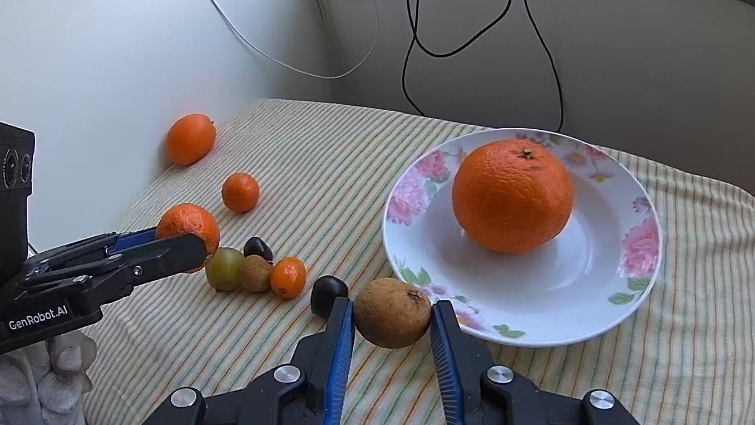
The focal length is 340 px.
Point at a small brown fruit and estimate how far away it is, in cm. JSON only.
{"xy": [393, 312], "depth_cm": 10.9}
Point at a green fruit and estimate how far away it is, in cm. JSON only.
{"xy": [225, 269], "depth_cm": 22.4}
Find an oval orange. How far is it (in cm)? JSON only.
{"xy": [190, 140], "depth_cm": 38.9}
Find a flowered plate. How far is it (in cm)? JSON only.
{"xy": [609, 300], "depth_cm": 15.0}
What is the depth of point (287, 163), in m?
0.348
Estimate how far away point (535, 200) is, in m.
0.169
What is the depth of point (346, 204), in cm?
28.0
